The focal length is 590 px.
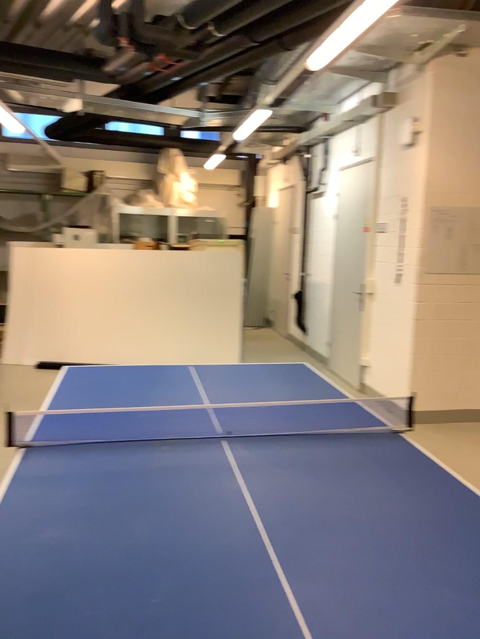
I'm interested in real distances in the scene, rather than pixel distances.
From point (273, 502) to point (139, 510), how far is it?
40 cm

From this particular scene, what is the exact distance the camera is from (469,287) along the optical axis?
4873 millimetres

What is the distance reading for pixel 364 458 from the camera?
2.15 m

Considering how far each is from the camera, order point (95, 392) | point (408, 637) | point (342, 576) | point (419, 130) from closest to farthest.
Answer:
point (408, 637), point (342, 576), point (95, 392), point (419, 130)

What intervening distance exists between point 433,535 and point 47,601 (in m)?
1.01

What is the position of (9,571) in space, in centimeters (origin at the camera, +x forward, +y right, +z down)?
(138, -54, 59)

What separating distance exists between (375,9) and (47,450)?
8.81 ft

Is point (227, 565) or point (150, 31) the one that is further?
point (150, 31)

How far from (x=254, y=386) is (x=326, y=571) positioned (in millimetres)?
1663

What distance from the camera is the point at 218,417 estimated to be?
2.35m

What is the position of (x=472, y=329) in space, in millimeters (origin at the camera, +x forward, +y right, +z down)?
(4925, 1941, 79)

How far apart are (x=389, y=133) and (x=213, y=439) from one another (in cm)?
358

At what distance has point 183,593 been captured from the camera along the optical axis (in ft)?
4.33

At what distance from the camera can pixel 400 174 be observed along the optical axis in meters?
4.85

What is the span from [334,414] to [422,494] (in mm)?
628

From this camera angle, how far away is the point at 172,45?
14.2ft

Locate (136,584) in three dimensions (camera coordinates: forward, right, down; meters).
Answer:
(1.34, -0.24, 0.61)

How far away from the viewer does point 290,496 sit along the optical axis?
5.99ft

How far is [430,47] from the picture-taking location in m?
4.39

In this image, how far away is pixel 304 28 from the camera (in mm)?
4173

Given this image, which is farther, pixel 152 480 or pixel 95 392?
pixel 95 392

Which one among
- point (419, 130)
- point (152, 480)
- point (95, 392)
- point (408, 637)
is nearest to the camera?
point (408, 637)
